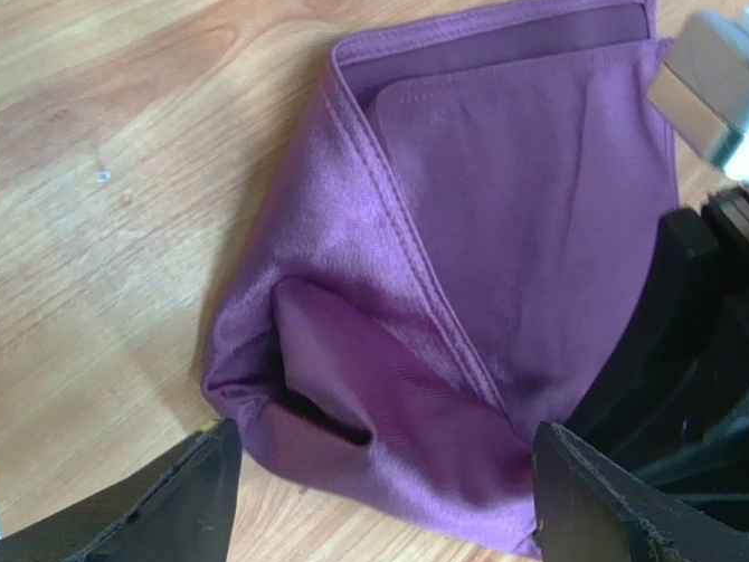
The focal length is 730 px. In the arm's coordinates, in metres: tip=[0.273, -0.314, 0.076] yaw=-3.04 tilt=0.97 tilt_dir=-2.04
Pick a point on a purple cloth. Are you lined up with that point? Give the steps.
Purple cloth: at (430, 297)
Where the gripper would land, going straight down: (244, 399)
Error right in the picture: about 0.063 m
Error up in the picture: about 0.027 m
Picture right, in the arm's axes = (cos(yaw), sin(yaw)) = (cos(-3.04), sin(-3.04)) = (-0.995, -0.101)
Picture up, in the arm's axes = (-sin(yaw), cos(yaw)) = (0.101, -0.995)
Move = error right * picture right + error up * picture up = 0.063 * (-0.995, -0.101) + 0.027 * (0.101, -0.995) = (-0.060, -0.033) m
New position = tip + move = (0.273, -0.314) + (-0.060, -0.033) = (0.213, -0.347) m
Length of the move = sqrt((-0.060)^2 + (-0.033)^2) = 0.068 m
Lined up (within 0.02 m)? 0.068 >= 0.02, so no
